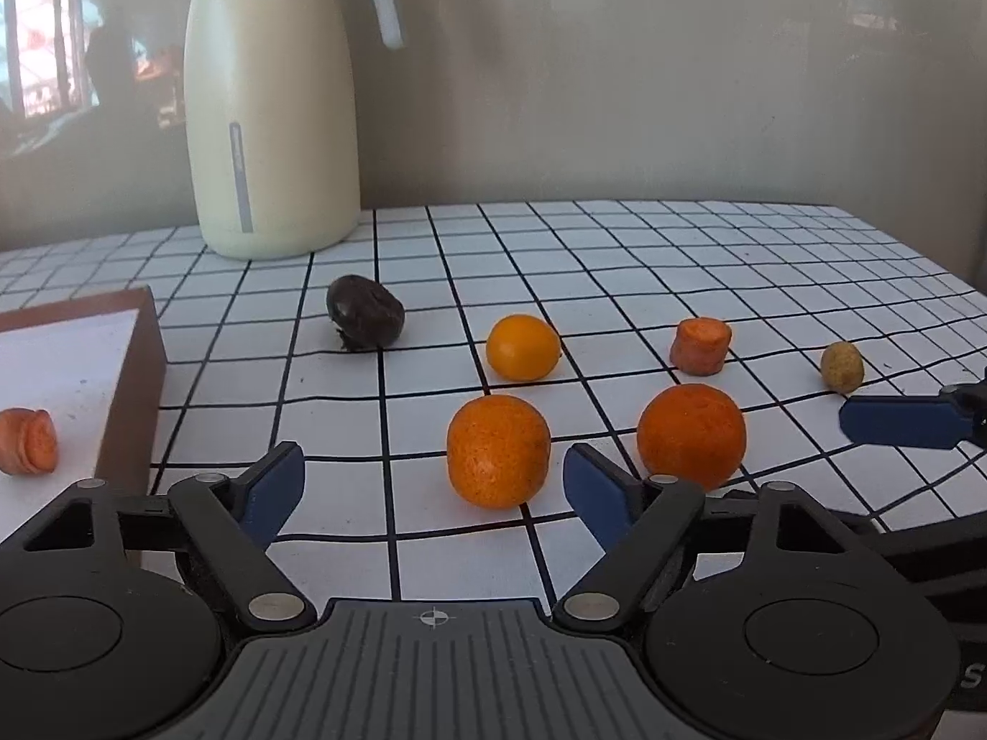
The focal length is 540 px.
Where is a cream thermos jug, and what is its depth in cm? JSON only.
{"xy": [269, 90], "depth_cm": 32.8}
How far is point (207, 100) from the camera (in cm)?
32.9
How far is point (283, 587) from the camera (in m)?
0.065
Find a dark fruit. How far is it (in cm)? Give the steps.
Location: (364, 310)
Endpoints: (328, 312), (404, 312)
Span in pixels = 404 − 328 = 76 px
Physical span ≈ 3.9 cm
Distance = focal length × physical span / span in pixels = 540 × 3.9 / 76 = 27.7 cm
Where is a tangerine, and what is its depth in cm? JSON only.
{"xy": [692, 430], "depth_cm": 16.9}
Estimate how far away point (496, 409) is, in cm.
17.6
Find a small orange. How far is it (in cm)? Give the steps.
Location: (497, 437)
Endpoints: (498, 394), (498, 509)
Span in pixels = 509 − 394 = 115 px
Physical span ≈ 3.9 cm
Distance = focal length × physical span / span in pixels = 540 × 3.9 / 115 = 18.3 cm
